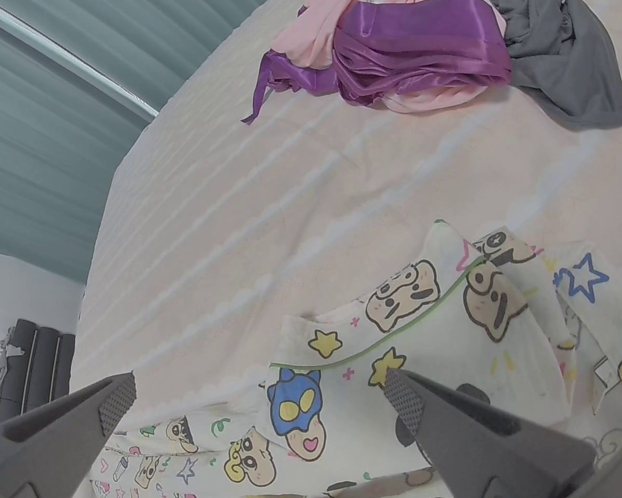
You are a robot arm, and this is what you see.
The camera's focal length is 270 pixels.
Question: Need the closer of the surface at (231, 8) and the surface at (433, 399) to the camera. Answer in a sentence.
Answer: From the camera's viewpoint, the closer of the surface at (231, 8) and the surface at (433, 399) is the surface at (433, 399).

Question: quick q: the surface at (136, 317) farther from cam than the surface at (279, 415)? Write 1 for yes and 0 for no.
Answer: 1

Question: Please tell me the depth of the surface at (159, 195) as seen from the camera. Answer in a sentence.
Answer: The depth of the surface at (159, 195) is 50.2 cm.

